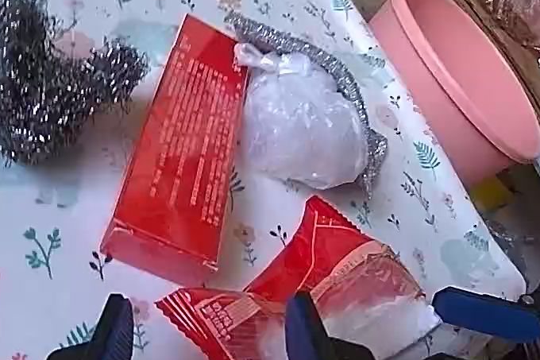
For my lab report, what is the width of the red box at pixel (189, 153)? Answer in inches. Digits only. 1.6
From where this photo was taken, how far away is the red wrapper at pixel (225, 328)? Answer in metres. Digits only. 0.142
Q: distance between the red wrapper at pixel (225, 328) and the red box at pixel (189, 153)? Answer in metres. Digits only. 0.076
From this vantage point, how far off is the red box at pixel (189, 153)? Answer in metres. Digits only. 0.193
